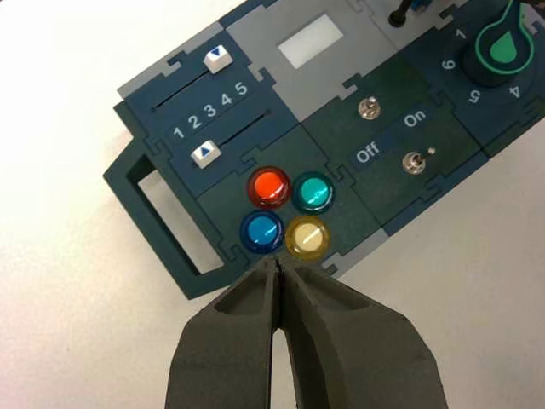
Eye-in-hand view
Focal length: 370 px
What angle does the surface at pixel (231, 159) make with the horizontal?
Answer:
about 1 deg
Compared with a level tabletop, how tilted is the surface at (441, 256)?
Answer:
about 0 deg
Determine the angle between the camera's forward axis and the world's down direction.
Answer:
about 8 deg
